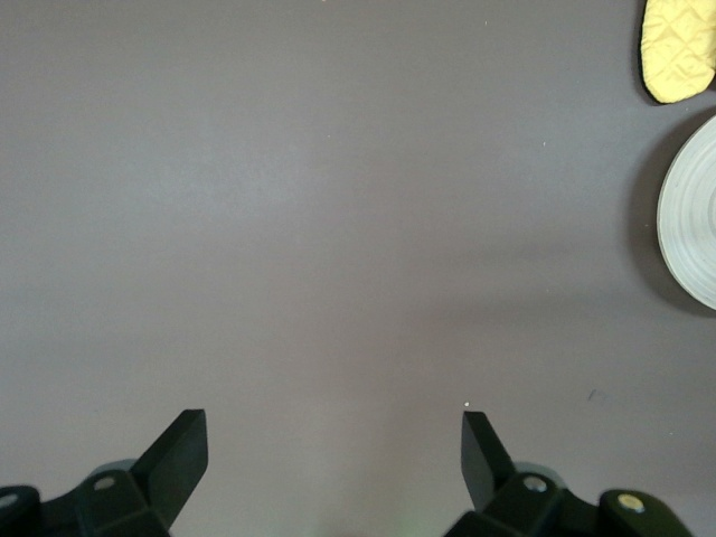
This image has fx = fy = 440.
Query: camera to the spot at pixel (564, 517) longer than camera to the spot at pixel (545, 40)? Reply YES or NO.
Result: NO
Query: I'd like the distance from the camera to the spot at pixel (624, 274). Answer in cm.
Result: 62.1 centimeters
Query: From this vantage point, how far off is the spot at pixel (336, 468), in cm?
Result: 67.6 centimeters
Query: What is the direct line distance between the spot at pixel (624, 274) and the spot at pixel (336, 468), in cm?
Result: 52.0 centimeters
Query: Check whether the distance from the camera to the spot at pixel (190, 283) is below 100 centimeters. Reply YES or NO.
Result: YES
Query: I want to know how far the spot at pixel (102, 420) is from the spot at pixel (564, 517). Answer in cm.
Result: 75.1 centimeters
